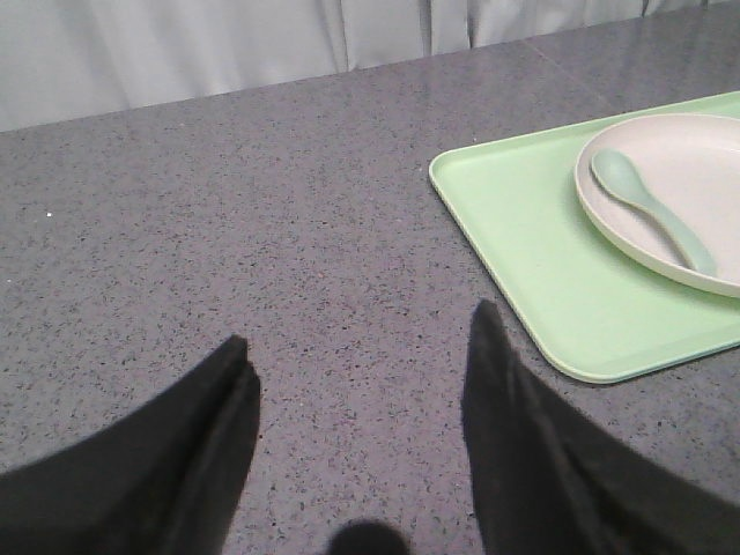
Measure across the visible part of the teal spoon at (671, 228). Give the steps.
Physical size ~ 14.3 cm
Endpoints: (595, 153), (715, 272)
Size in the image = sqrt((715 - 595)**2 + (272 - 153)**2) = 169 px
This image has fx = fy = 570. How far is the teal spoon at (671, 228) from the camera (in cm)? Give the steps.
Depth = focal length * physical size / size in the image = 570 * 14.3 / 169 = 48.2 cm
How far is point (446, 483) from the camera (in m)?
0.312
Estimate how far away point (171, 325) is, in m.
0.407
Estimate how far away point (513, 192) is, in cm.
49.9
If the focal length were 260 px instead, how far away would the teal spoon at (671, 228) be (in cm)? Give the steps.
Depth = focal length * physical size / size in the image = 260 * 14.3 / 169 = 22.0 cm
